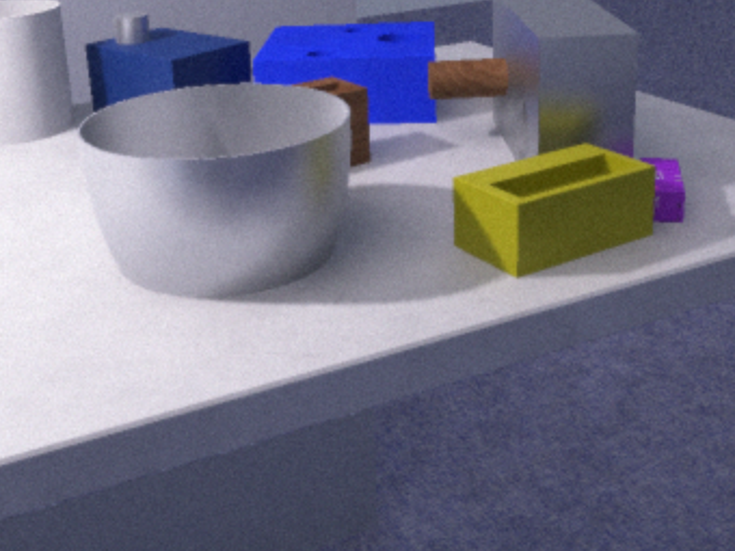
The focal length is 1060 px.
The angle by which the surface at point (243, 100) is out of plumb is 1°.
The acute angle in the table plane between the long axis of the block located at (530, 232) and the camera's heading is 59°.
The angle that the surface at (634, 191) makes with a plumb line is 0°.
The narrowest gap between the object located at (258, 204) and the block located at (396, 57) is 18.9 centimetres.
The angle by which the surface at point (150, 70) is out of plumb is 1°.
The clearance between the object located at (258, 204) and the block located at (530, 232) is 6.2 centimetres.
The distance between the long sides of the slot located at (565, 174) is 2.9 centimetres.
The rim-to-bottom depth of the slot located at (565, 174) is 1.2 centimetres.
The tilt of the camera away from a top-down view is 65°.
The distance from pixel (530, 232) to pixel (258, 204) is 15.3 centimetres.
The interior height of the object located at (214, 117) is 8.1 centimetres.
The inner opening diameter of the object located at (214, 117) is 15.7 centimetres.
